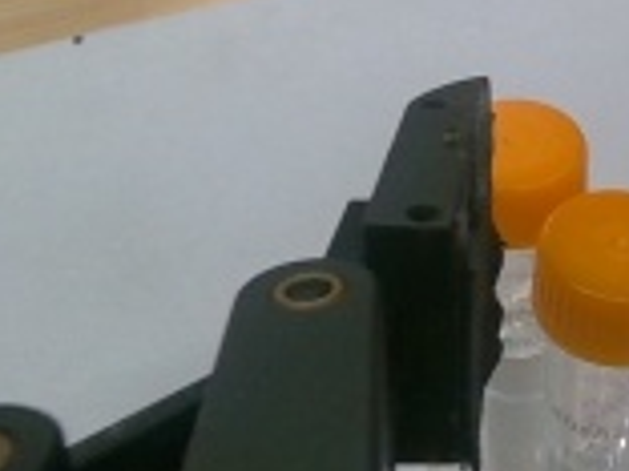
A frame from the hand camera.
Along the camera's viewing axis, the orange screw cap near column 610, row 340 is 10.0 cm out.
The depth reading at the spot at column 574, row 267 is 10.0 cm.
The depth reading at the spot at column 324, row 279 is 7.6 cm.
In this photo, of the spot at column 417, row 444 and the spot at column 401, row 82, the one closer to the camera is the spot at column 417, row 444.
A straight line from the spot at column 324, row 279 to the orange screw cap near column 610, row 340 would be 4.2 cm long.
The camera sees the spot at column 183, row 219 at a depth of 29.7 cm.
